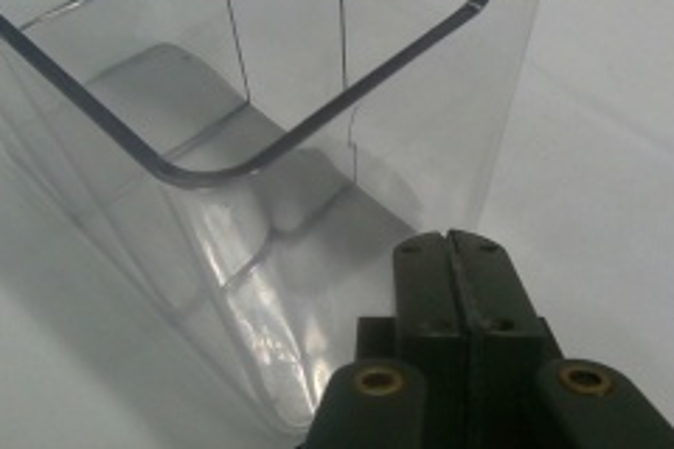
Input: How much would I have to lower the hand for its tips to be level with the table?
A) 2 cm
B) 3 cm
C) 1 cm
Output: B)
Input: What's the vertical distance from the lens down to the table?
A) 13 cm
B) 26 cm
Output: A)
